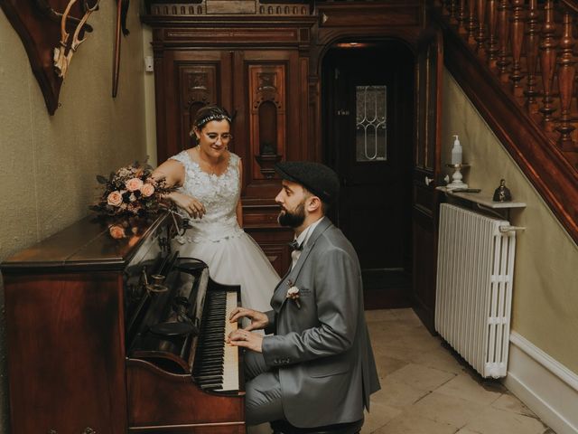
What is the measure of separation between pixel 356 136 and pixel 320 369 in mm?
4960

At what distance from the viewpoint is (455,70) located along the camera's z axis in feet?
15.8

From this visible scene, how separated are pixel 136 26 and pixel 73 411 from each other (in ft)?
12.0

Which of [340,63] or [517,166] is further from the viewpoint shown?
[340,63]

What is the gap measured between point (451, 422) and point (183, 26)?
141 inches

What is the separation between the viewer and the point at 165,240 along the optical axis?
2.99 metres

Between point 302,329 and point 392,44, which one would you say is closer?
point 302,329

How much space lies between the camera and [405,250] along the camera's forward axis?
7082mm

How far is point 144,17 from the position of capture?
5023 millimetres

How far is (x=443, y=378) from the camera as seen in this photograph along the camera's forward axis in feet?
14.0

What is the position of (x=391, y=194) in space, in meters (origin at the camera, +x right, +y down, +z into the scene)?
(1.14, -0.25, 7.04)

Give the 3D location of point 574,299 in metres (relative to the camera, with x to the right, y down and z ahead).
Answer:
(1.48, 0.43, 3.28)

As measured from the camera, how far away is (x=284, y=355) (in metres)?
2.20

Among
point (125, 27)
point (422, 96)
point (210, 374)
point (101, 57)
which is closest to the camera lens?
point (210, 374)

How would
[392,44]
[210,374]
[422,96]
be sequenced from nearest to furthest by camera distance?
[210,374] < [422,96] < [392,44]

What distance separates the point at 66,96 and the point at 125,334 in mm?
1325

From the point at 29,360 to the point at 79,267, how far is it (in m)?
0.31

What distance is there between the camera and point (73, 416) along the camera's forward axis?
73.0 inches

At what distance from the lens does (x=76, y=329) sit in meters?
1.83

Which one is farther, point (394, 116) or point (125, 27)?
point (394, 116)

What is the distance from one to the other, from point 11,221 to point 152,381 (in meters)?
0.73

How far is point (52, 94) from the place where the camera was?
2.47 metres

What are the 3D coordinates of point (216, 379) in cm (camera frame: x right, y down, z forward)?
(-23, 51, 201)
